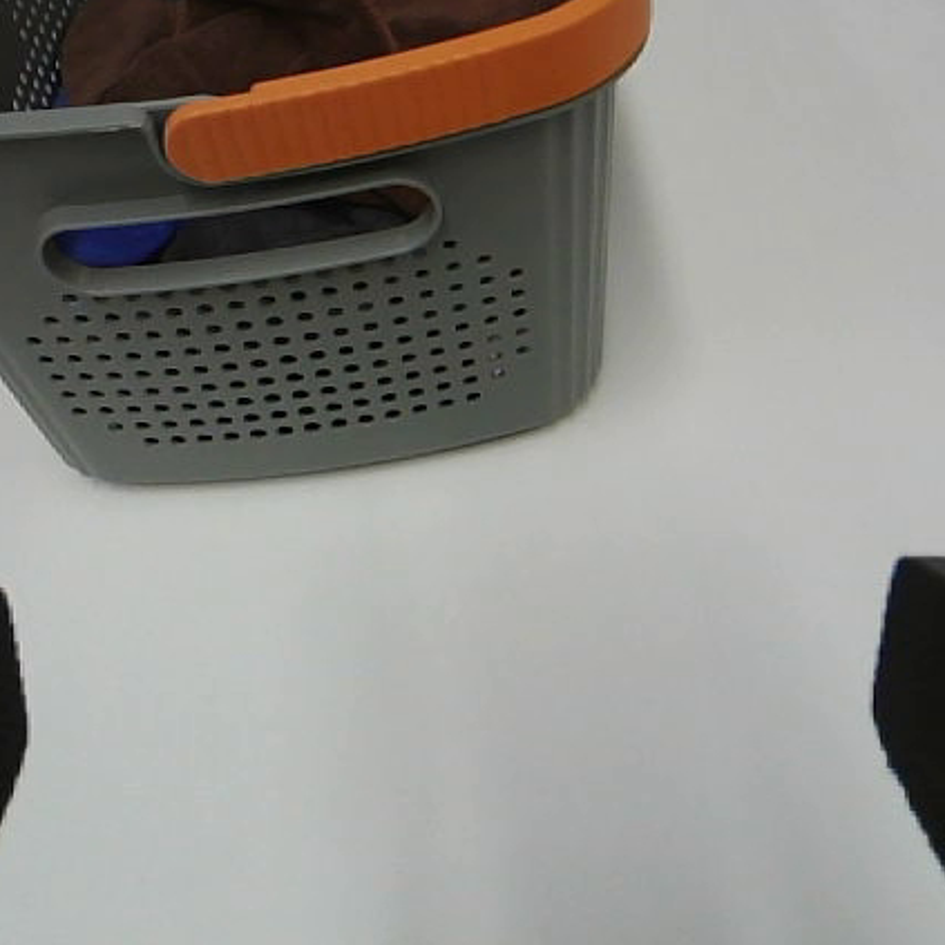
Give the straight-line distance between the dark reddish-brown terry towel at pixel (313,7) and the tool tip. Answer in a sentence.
Distance from the claw tips to the dark reddish-brown terry towel at pixel (313,7) is estimated at 43.0 cm.
